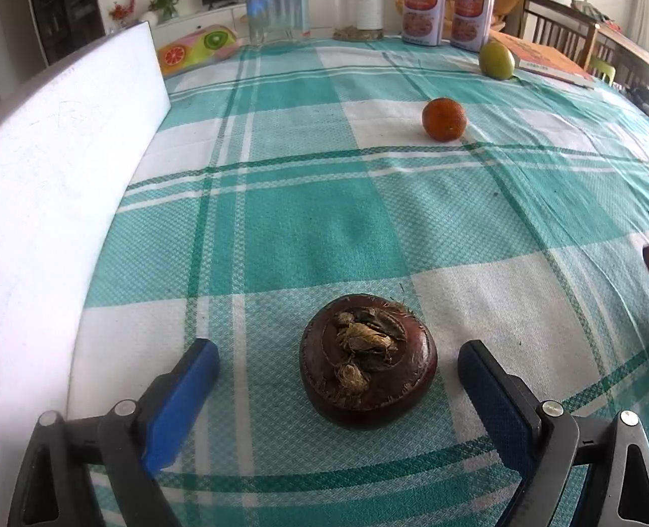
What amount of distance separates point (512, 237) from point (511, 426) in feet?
0.364

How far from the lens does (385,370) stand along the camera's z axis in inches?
3.42

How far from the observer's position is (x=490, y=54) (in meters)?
0.276

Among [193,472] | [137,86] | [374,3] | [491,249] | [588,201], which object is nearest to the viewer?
[193,472]

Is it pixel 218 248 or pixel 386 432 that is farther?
pixel 218 248

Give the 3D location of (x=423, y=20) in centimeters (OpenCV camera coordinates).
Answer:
(14.2, -35.5, 33.5)

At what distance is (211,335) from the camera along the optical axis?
0.121 meters

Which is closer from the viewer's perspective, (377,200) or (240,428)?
(240,428)

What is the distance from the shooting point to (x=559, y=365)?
0.333ft

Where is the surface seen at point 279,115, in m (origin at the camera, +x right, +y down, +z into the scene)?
(-0.037, -0.118, 0.228)

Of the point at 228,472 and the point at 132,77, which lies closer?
the point at 228,472

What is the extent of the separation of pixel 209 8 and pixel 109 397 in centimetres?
292.9

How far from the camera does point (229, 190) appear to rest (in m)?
0.175

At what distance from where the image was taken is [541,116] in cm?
23.7

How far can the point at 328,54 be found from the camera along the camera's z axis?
327 millimetres

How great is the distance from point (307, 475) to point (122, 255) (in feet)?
0.477

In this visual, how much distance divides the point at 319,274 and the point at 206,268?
0.178 feet

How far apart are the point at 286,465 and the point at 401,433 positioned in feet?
0.138

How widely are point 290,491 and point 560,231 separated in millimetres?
191

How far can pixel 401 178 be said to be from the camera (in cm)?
17.3

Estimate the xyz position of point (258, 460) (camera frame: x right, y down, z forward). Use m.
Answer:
(-0.024, 0.070, 0.092)

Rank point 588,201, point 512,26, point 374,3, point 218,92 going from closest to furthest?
1. point 588,201
2. point 218,92
3. point 374,3
4. point 512,26

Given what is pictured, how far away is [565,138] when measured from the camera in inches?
8.43
